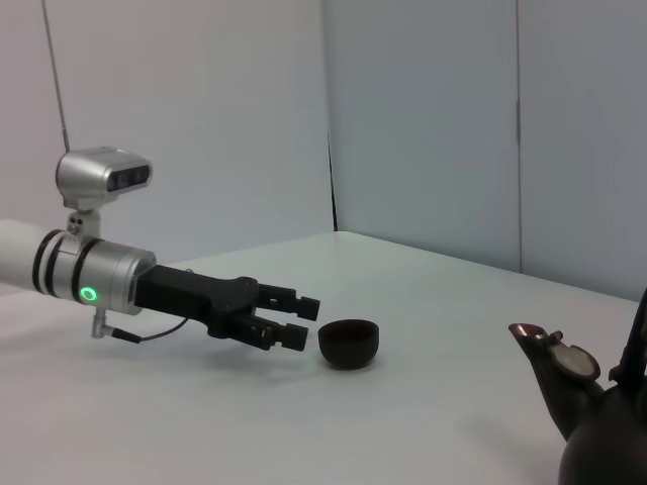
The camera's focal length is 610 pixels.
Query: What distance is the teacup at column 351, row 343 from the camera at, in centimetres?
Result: Approximately 49.0 centimetres.
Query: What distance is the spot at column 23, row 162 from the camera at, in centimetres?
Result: Approximately 77.5 centimetres.
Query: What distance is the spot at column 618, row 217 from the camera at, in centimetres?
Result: Approximately 62.3 centimetres.
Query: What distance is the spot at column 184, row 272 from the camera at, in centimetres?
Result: Approximately 52.1 centimetres.
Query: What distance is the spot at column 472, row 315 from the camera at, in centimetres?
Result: Approximately 60.4 centimetres.
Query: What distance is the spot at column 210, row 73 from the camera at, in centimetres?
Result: Approximately 88.5 centimetres.
